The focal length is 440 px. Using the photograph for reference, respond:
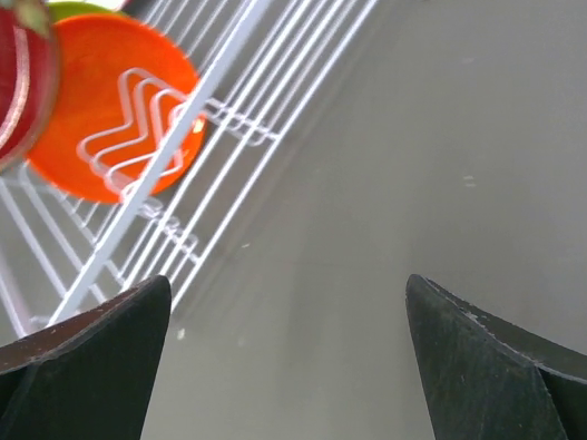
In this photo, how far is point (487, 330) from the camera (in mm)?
95

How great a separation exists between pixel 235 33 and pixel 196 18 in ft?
0.84

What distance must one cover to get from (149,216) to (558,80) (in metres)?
0.34

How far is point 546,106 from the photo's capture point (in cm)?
24.8

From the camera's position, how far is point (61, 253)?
18.62 inches

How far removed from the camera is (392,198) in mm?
283

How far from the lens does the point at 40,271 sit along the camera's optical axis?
1.593 feet

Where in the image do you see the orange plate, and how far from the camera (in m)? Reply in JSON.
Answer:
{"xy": [109, 98], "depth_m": 0.350}

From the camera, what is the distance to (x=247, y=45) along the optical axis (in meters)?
0.41

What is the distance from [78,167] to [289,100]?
0.592ft

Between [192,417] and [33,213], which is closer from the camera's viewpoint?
[192,417]

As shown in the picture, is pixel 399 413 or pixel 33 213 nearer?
pixel 399 413

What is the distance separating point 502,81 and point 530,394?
9.57 inches

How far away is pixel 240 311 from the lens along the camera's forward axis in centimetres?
32.2

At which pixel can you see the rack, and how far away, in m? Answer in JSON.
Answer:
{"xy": [232, 54], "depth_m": 0.246}

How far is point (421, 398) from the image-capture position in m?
0.24

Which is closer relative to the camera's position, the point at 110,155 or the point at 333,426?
the point at 333,426

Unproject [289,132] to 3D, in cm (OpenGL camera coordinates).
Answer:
(-0.3, 7.0, -34.8)

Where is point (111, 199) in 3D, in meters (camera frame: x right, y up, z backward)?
(-0.156, 0.017, -0.375)
